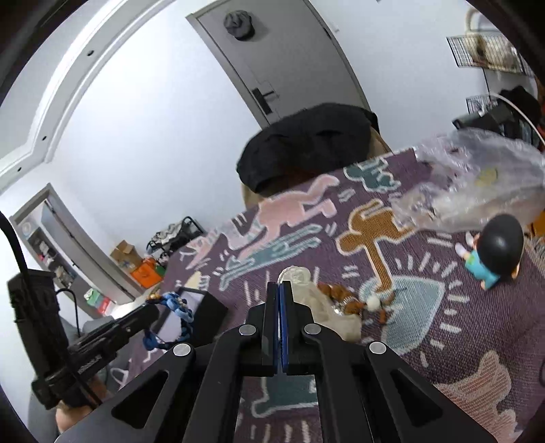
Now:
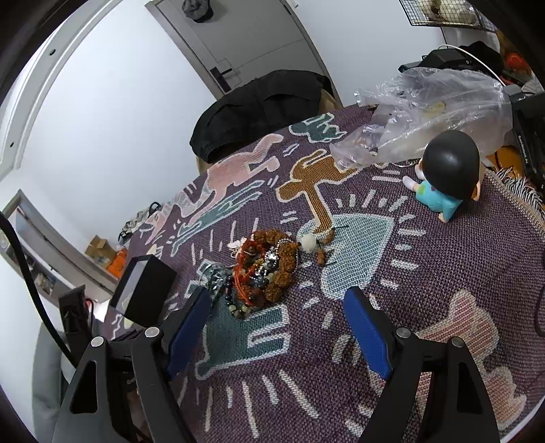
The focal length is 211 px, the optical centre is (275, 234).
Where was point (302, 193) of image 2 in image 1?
[362, 248]
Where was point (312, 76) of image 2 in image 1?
[361, 112]
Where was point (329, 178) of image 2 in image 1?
[388, 234]
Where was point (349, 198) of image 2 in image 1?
[407, 259]
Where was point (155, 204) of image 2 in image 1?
[188, 219]
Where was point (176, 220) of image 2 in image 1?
[223, 250]
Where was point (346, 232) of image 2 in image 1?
[404, 295]
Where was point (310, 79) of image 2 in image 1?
[360, 116]
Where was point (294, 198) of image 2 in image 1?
[354, 252]
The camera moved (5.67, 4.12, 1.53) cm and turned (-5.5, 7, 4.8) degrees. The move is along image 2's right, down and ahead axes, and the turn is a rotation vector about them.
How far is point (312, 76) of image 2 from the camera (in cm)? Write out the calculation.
Match in image 1: (361, 112)
Lens distortion: too large to triangulate
Estimated depth ≈ 52.5 cm
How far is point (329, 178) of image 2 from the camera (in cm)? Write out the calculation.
Match in image 1: (388, 234)
Lens distortion: too large to triangulate
Estimated depth ≈ 29.2 cm
